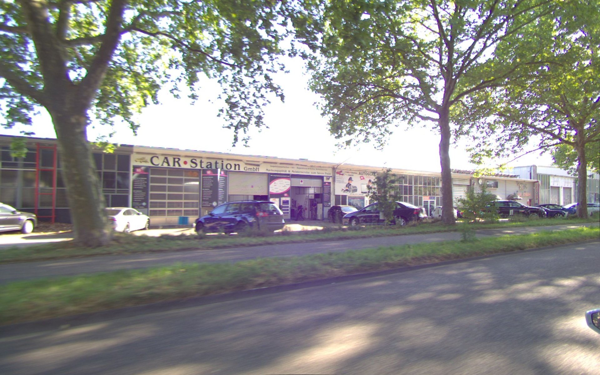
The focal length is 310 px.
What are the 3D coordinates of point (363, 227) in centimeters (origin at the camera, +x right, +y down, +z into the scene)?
(264, 154, 1315)

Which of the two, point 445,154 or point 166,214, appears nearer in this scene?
point 445,154

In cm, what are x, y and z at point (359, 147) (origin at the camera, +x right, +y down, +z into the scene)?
(377, -265, 2019)

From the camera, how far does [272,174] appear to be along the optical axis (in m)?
26.5

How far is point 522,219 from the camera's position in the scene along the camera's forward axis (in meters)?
16.9

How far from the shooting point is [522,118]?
1021 inches

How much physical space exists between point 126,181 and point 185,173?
3918 millimetres

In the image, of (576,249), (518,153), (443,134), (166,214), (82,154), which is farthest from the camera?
(518,153)

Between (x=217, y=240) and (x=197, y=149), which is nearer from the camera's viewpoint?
(x=217, y=240)

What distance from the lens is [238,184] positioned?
25144 mm

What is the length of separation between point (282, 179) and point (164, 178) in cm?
944

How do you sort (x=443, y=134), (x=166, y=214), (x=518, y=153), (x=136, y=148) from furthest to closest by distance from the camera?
(x=518, y=153) > (x=166, y=214) > (x=136, y=148) > (x=443, y=134)

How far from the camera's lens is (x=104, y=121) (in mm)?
12802

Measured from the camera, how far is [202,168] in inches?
919

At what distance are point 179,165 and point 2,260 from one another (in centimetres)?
1670

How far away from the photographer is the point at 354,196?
31.2m

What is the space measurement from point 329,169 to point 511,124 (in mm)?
16330

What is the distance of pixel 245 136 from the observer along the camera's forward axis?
12.4 meters

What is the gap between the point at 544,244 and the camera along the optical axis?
10170 millimetres

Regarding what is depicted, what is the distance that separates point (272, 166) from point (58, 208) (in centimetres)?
1491

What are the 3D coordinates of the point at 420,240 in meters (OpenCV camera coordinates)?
(3.43, 1.41, 8.92)

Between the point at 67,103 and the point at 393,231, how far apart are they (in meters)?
10.8
